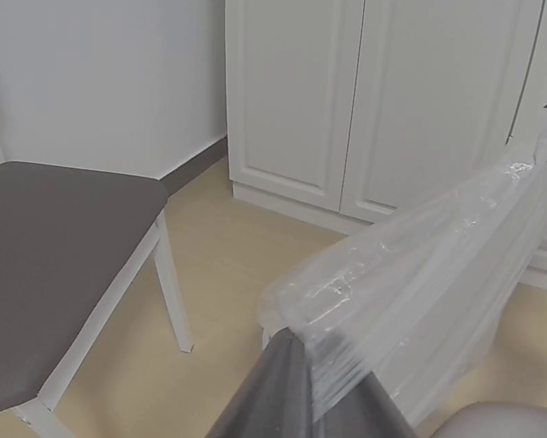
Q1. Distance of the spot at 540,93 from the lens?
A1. 61.7 centimeters

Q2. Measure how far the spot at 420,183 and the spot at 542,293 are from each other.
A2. 51.4 centimeters

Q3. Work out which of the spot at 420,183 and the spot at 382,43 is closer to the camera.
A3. the spot at 382,43

